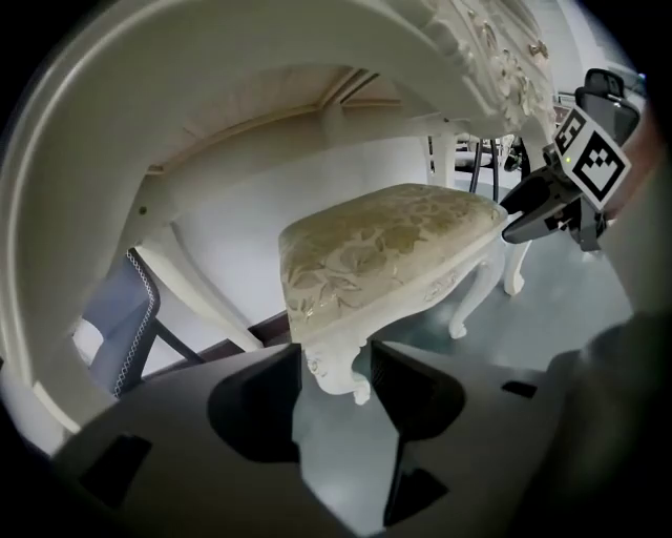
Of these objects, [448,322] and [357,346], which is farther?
[448,322]

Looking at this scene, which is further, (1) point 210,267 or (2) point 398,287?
(1) point 210,267

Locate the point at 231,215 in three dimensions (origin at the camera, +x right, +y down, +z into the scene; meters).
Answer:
(-0.276, -0.142, 0.361)

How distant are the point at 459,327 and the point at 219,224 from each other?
0.711 m

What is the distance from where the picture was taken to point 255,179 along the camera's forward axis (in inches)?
13.54

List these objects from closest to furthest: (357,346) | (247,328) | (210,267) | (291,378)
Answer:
1. (291,378)
2. (357,346)
3. (210,267)
4. (247,328)

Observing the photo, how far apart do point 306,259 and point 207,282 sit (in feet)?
1.436

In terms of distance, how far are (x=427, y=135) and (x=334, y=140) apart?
1.003 feet

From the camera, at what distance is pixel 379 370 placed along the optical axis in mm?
82

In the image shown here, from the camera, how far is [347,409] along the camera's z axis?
339 mm

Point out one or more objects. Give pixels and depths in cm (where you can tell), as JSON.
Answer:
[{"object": "blue chair", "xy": [114, 326]}, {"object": "stool", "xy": [389, 247], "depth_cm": 14.6}]

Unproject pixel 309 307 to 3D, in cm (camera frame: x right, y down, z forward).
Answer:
(-2.3, 3.2, 13.2)

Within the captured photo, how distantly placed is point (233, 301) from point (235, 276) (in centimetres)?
8.9

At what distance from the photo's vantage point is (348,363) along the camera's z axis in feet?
0.543

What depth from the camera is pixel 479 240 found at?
0.499ft

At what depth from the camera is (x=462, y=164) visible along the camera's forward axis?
54.4cm

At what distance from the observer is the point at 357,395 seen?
33.1cm

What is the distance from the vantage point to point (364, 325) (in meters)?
0.144
